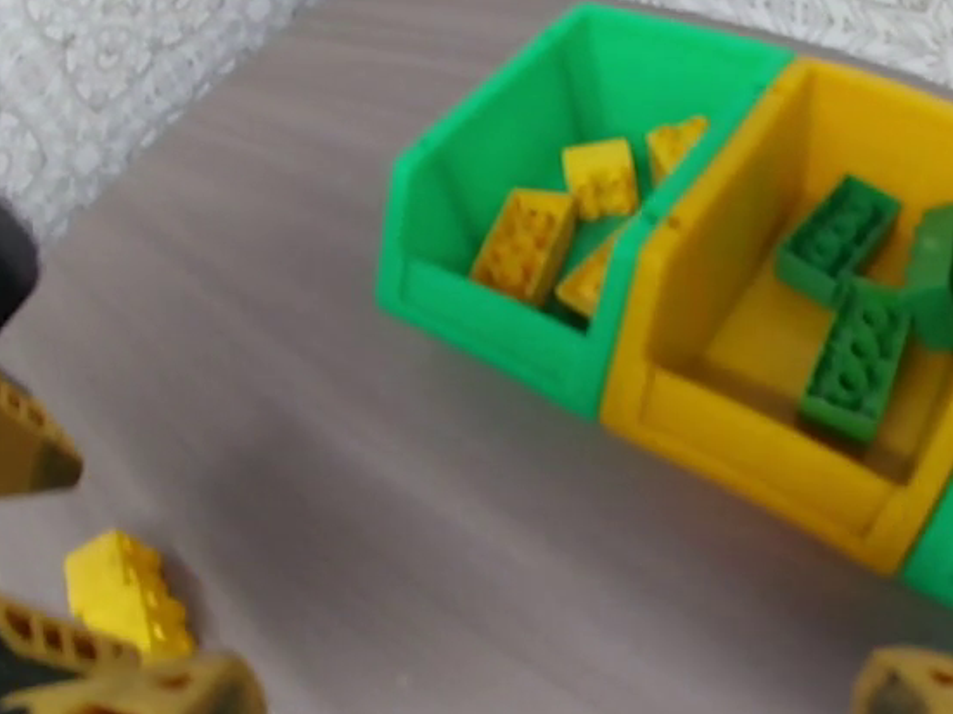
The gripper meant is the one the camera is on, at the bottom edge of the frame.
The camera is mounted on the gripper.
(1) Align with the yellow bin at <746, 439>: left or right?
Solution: Right, that's it.
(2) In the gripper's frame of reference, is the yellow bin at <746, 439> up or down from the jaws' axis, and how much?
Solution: You'd move 5.0 cm down.
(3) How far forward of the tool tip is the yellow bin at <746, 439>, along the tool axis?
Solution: Approx. 13.6 cm.
